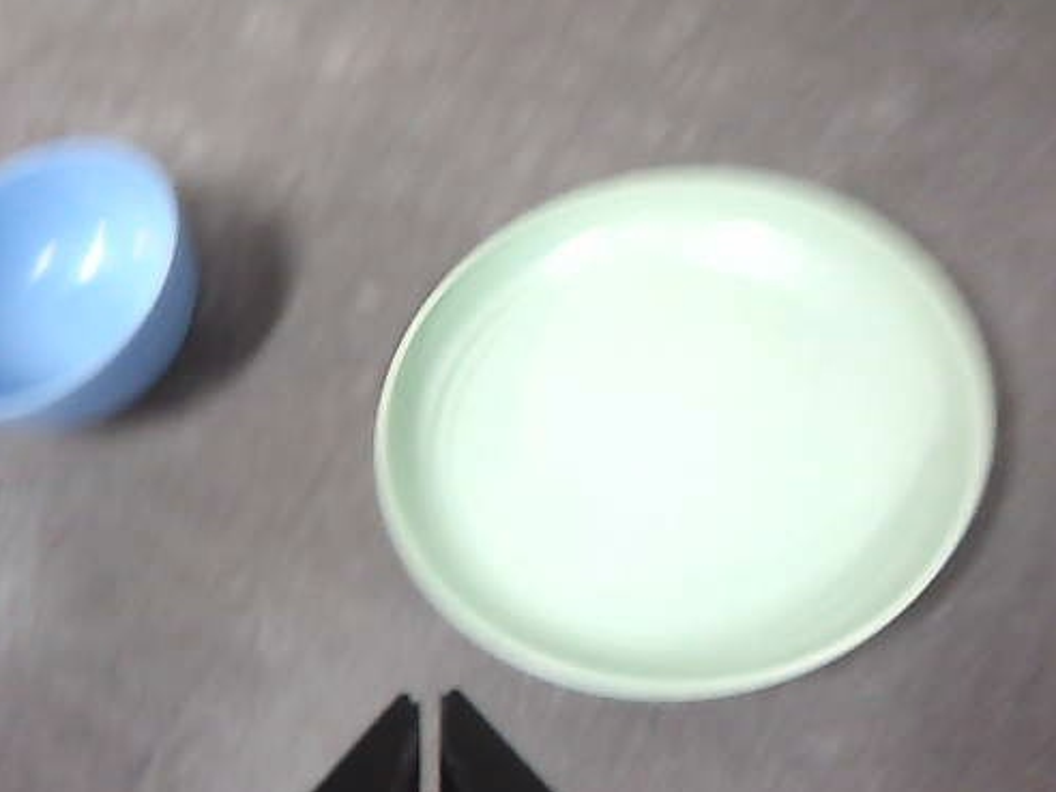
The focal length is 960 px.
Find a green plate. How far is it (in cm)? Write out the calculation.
Position in the image: (687, 430)
Opposite edges: (374, 434), (994, 434)
Apparent span = 994 - 374 = 620 px
Physical span ≈ 20.3 cm
Distance = focal length · physical span / apparent span = 960 · 20.3 / 620 = 31.4 cm
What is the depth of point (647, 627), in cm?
32.2
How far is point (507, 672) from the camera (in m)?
0.33
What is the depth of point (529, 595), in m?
0.34
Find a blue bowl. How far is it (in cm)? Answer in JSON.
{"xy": [46, 282], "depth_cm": 45.6}
